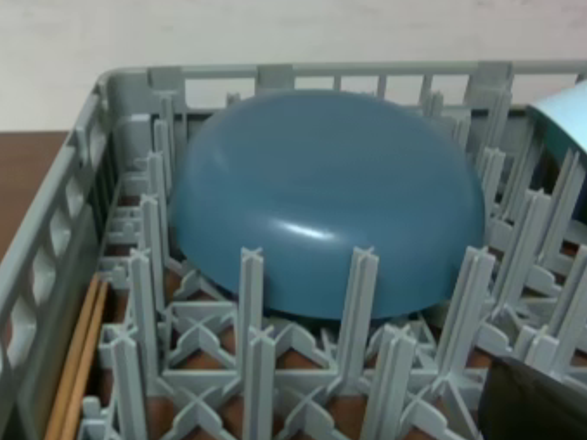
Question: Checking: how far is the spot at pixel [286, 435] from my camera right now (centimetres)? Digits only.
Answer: 27.3

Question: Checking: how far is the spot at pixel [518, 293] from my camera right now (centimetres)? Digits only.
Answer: 35.9

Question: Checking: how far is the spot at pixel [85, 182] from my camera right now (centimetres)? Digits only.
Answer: 35.0

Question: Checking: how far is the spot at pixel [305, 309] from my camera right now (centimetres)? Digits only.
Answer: 29.4

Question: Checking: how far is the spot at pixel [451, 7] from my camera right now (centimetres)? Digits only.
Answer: 56.6

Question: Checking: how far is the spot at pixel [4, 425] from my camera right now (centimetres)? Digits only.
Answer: 20.7

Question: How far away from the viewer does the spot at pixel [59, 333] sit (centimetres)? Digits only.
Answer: 27.8

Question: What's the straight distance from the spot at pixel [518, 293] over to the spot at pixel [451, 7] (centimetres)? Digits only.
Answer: 32.3

